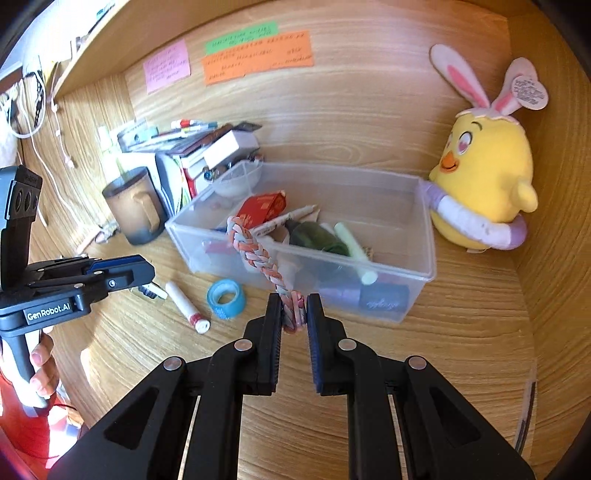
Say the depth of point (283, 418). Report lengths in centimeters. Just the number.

14.0

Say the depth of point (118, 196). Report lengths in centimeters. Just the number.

26.5

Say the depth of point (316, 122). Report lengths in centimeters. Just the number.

33.1

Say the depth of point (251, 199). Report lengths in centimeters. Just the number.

32.0

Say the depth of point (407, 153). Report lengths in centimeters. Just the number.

30.8

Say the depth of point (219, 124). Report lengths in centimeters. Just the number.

38.8

